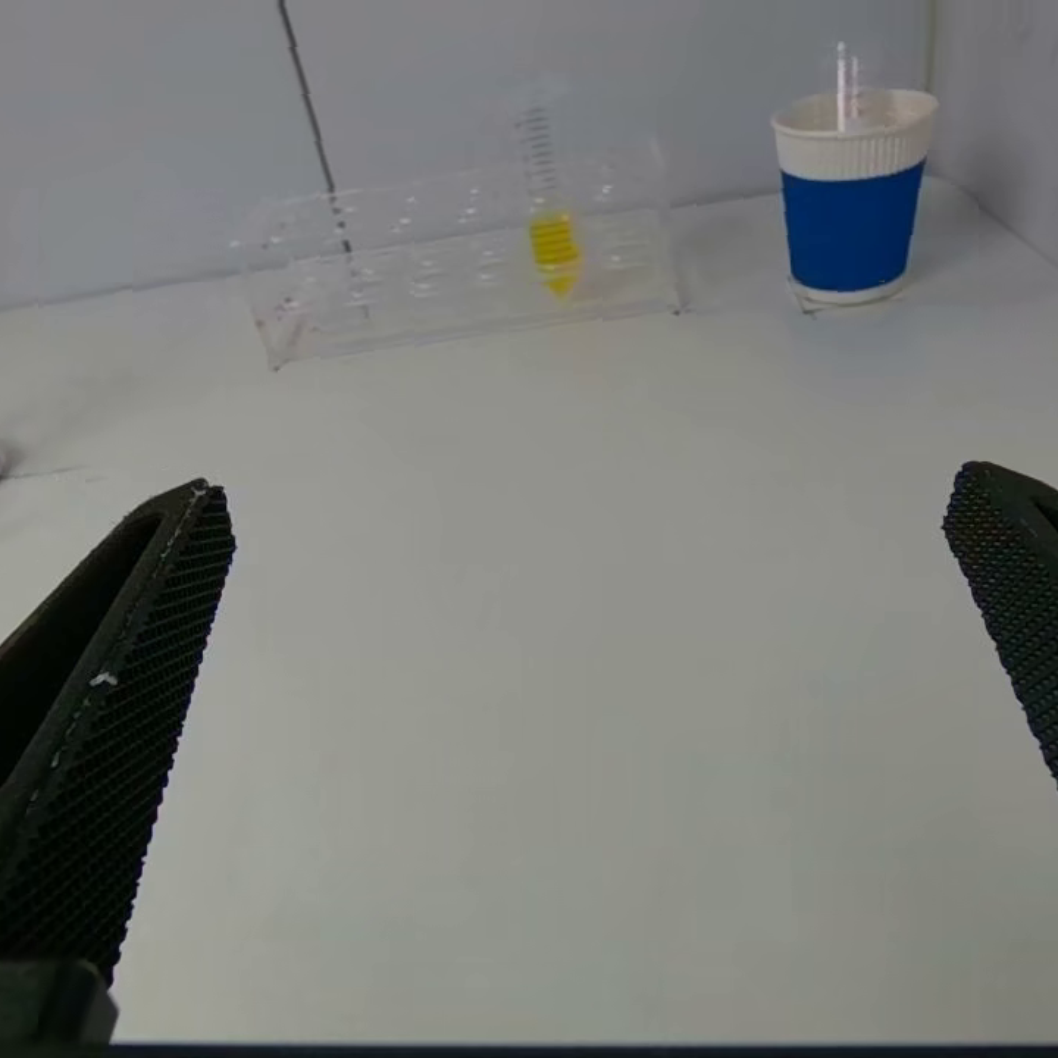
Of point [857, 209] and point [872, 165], point [872, 165] is higher.
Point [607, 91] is 8 centimetres above the table.
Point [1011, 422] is 0 centimetres above the table.
